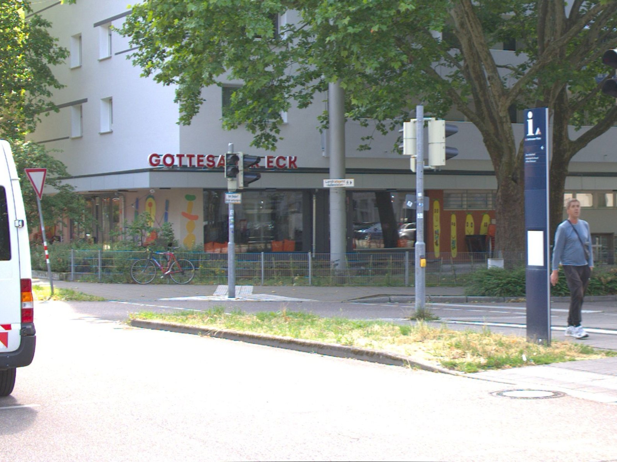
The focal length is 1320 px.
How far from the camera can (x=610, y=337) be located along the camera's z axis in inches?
678

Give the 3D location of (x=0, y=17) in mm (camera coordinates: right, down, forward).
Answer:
(-11470, -7906, 49308)

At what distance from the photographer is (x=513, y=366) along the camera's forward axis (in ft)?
46.1

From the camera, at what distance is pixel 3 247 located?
11485 mm

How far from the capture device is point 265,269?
38.6 m

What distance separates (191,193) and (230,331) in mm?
25455

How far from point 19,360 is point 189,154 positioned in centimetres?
3124

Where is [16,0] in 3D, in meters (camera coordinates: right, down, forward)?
(-10.79, -8.47, 48.92)

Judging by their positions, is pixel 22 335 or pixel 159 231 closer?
pixel 22 335

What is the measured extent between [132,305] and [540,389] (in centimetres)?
1497

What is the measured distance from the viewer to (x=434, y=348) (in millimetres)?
15697

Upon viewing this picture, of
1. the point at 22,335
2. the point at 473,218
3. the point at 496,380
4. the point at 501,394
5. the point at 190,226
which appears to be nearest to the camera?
the point at 22,335

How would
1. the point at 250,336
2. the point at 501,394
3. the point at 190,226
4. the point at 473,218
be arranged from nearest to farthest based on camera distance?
the point at 501,394, the point at 250,336, the point at 190,226, the point at 473,218

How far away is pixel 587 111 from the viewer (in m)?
48.4

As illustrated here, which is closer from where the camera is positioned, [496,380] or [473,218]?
[496,380]

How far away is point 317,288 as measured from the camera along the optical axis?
106ft

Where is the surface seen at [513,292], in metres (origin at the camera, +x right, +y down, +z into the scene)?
(4.44, 1.33, 28.61)

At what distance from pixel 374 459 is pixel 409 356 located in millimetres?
5851

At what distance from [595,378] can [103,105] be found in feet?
130

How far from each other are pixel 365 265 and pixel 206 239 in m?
6.48

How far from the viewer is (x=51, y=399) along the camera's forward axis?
1218cm

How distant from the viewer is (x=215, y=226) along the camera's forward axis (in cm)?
4428

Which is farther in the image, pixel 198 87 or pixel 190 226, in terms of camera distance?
pixel 190 226
